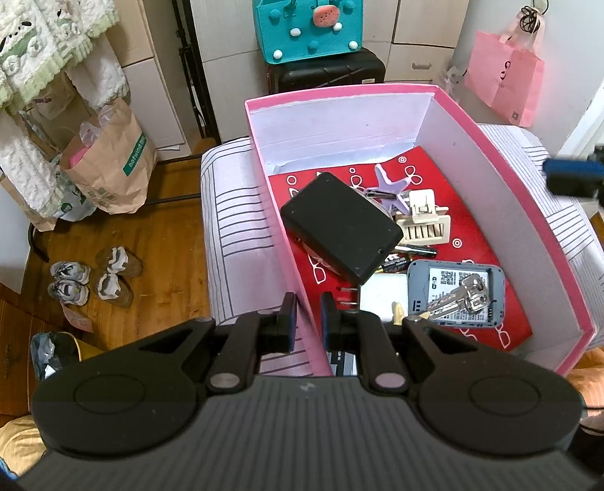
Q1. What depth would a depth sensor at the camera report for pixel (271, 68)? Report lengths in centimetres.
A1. 71.9

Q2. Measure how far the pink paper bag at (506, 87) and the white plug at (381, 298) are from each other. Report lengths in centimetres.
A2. 95.3

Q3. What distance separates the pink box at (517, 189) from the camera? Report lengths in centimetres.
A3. 19.1

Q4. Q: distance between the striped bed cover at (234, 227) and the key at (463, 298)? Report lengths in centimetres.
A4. 22.5

